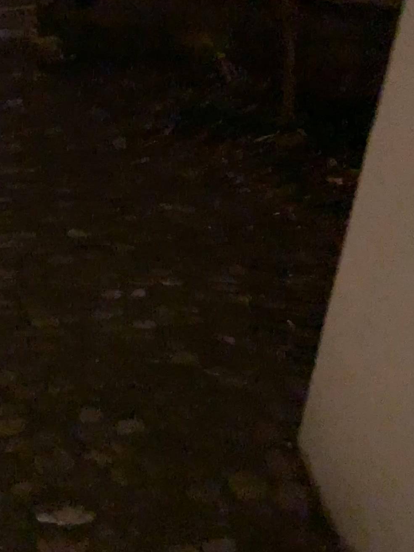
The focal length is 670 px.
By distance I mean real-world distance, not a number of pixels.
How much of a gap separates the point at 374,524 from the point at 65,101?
376 centimetres

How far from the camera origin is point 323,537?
60.9 inches

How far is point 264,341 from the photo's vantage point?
2.22 meters

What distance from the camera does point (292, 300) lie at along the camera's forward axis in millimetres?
2473

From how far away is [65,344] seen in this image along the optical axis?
208cm

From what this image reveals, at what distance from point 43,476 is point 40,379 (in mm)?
368

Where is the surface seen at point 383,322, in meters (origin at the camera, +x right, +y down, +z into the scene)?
(0.33, 0.09, 1.26)

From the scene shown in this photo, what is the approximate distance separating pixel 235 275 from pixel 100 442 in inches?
40.7

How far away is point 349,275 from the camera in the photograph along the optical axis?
4.62 ft

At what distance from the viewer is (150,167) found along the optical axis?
11.6ft

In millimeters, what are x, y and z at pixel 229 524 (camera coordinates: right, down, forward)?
(50, 562, 1551)

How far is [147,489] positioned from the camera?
5.30 feet

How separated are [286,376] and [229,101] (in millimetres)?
2800

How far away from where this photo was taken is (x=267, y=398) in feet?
6.46

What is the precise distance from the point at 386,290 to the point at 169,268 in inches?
55.7

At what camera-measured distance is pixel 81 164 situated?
3.46m

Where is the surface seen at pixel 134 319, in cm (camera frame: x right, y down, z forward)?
(-24, 14, 224)

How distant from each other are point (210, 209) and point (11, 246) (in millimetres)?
971
